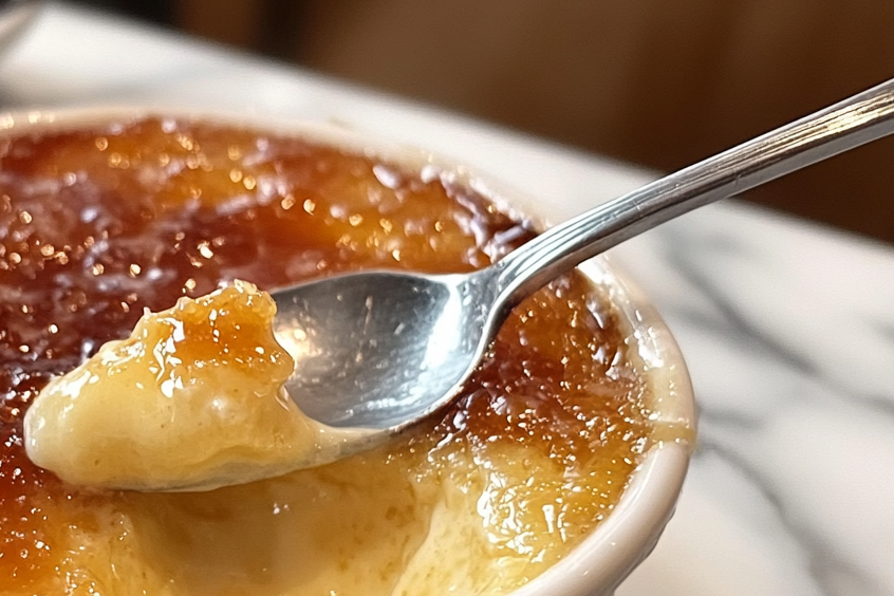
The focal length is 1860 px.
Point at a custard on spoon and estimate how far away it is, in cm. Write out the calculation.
Position in the image: (184, 404)
Edge pixels: (26, 428), (362, 431)
Span in pixels = √((362 - 26)² + (431 - 428)²) = 336 px
Actual span ≈ 2.8 cm
Distance = focal length · actual span / span in pixels = 1860 · 2.8 / 336 = 15.5 cm
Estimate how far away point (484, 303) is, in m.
0.17
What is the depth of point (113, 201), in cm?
19.6
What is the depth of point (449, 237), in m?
0.19
